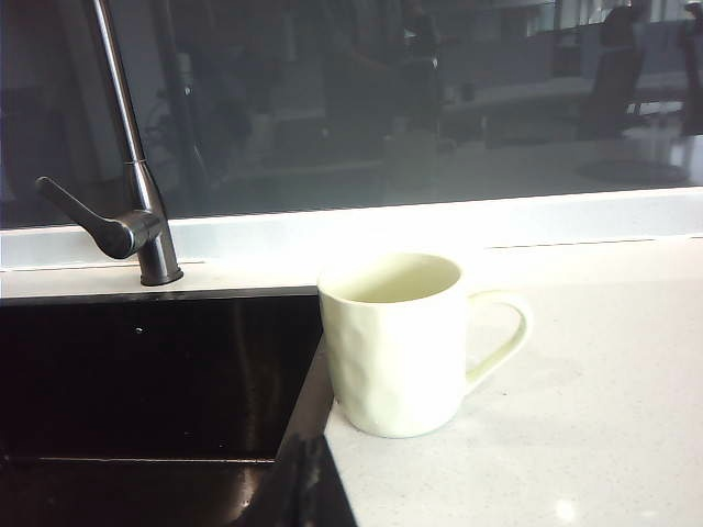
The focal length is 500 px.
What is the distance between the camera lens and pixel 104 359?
525mm

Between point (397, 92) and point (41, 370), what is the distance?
1.652 ft

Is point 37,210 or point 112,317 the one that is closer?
point 112,317

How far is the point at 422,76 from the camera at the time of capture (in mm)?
569

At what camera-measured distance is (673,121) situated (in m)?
0.559

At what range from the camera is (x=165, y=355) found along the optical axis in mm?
498

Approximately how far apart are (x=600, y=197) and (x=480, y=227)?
136mm

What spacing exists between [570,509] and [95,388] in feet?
1.503

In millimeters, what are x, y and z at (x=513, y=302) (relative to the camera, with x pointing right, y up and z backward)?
(91, -24, -292)

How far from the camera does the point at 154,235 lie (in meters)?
0.568

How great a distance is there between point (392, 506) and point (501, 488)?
0.057m

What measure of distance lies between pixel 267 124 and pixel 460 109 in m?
0.230

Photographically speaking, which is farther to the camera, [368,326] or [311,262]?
[311,262]

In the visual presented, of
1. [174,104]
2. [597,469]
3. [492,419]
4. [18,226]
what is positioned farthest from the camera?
[18,226]

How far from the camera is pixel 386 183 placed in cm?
61.4

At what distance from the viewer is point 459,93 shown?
1.877 feet

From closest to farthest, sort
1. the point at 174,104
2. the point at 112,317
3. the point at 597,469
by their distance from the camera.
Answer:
the point at 597,469 < the point at 112,317 < the point at 174,104

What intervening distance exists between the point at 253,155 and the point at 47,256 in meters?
0.321

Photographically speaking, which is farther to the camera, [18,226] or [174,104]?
[18,226]

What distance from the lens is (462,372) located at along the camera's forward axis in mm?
310

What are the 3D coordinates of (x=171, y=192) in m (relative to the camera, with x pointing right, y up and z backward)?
(-0.239, 0.089, -0.644)

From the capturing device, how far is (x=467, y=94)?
0.572 meters

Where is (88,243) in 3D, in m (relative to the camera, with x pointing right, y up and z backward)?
(-0.355, 0.025, -0.663)
